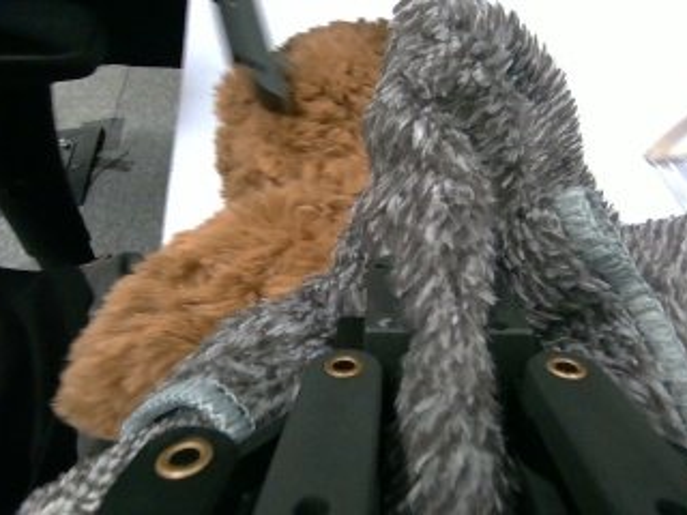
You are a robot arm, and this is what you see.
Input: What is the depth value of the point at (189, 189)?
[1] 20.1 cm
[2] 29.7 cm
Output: [2] 29.7 cm
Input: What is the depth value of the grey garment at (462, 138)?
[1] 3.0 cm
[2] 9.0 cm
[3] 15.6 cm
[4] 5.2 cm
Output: [2] 9.0 cm
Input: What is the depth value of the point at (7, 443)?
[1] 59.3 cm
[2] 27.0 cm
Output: [2] 27.0 cm
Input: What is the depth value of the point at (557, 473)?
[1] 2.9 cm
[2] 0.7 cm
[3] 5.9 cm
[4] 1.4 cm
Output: [3] 5.9 cm
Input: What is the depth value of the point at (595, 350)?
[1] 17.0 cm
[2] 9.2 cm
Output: [2] 9.2 cm
